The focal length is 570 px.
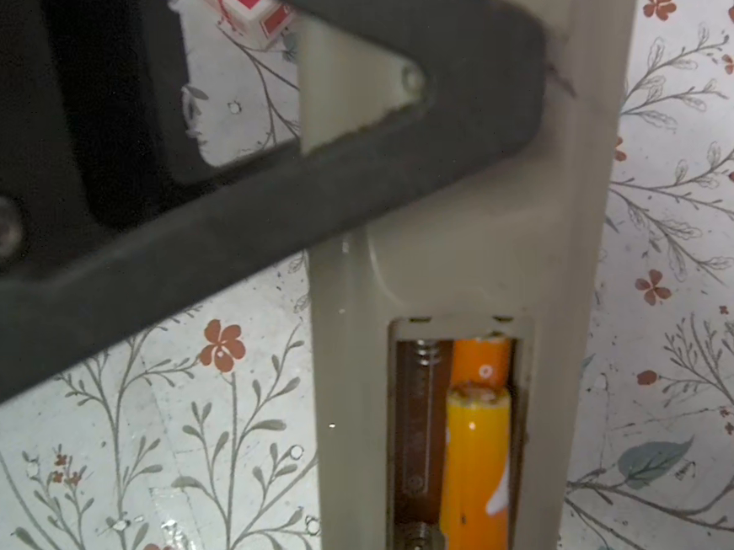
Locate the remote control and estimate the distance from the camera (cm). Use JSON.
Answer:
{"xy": [463, 248], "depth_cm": 8.3}

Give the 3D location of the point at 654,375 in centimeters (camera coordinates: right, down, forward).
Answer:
(11.6, 3.8, 21.0)

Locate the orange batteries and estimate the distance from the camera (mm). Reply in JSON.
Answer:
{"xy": [484, 359], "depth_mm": 91}

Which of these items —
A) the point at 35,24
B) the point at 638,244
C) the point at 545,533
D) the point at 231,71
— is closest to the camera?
the point at 35,24

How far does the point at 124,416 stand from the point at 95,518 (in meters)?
0.035

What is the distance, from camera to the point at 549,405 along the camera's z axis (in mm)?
95

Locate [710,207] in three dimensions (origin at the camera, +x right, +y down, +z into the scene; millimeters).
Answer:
(151, -28, 225)

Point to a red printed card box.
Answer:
(243, 8)

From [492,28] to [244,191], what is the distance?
3.5 cm

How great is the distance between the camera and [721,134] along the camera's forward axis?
9.17 inches

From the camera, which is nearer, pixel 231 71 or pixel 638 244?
pixel 638 244

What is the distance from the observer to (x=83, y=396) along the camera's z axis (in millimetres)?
245

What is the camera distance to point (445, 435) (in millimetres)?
100

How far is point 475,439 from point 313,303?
33 millimetres

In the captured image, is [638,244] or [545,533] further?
[638,244]

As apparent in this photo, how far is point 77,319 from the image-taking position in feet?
0.235

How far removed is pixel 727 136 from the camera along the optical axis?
0.763 ft

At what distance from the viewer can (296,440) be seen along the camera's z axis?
8.92 inches

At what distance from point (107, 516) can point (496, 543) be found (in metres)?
0.187

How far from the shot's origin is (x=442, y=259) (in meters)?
0.084
